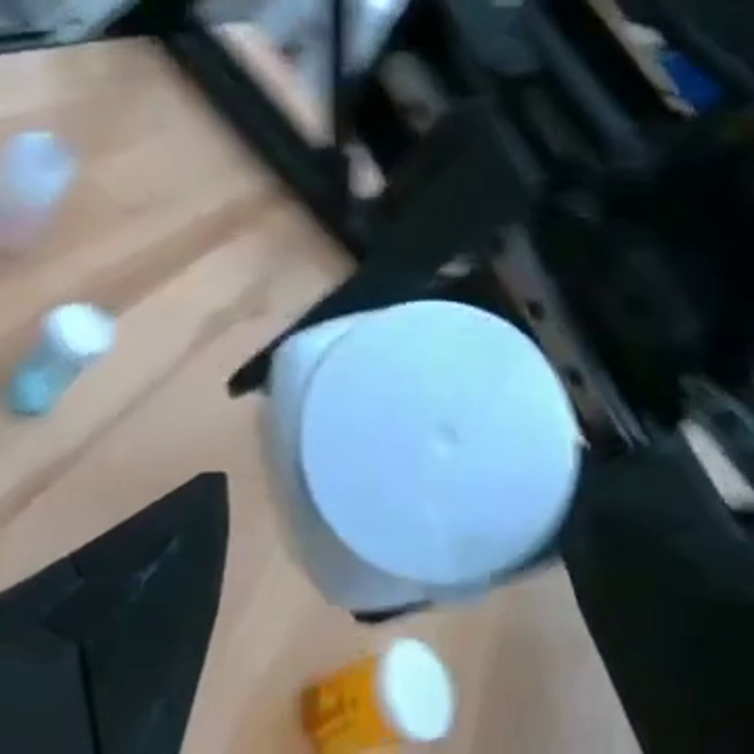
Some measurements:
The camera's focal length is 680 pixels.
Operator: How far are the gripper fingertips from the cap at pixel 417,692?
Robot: Approximately 23.7 cm
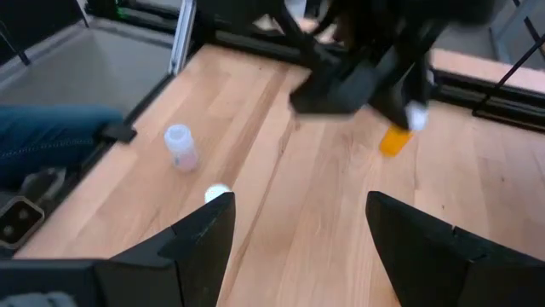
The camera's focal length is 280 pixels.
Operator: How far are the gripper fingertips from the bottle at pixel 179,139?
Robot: Approximately 25.3 cm
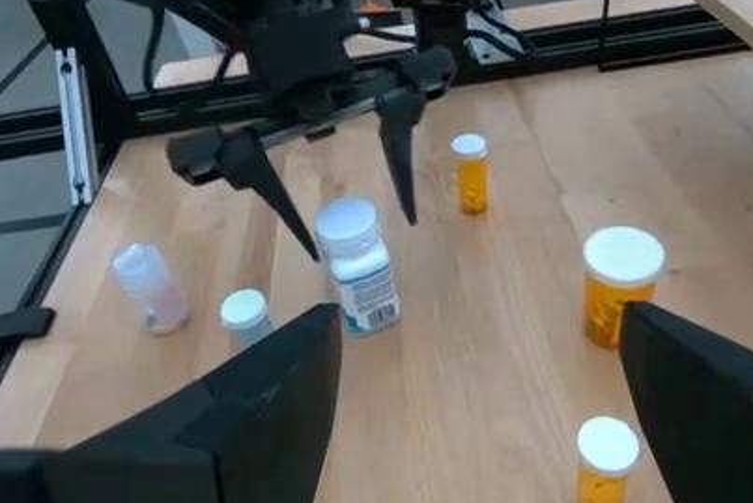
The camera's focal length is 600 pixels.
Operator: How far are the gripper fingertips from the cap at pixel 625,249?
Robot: Approximately 26.0 cm
